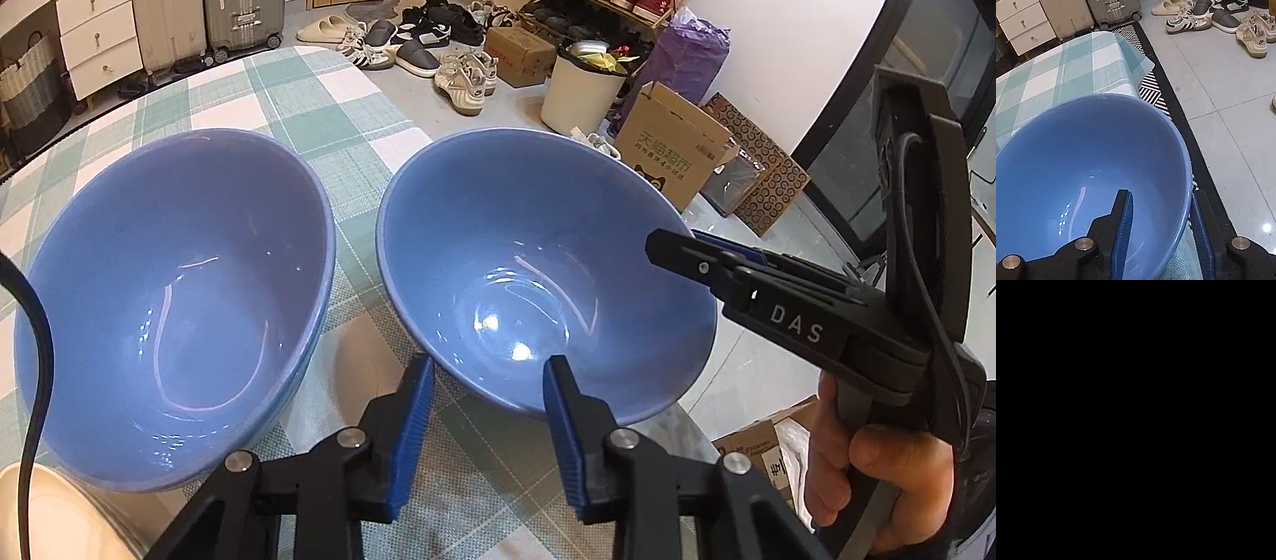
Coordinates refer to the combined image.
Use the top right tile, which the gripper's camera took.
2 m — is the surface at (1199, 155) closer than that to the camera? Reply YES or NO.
YES.
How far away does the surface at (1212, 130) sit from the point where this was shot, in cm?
Approximately 91.7 cm.
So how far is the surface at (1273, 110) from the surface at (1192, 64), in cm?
They're about 51.9 cm apart.
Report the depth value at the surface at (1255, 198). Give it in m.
That's 0.694 m.
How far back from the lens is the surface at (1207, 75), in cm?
Maybe 114.4 cm.
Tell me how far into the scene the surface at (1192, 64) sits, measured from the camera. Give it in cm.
It's 123.5 cm away.
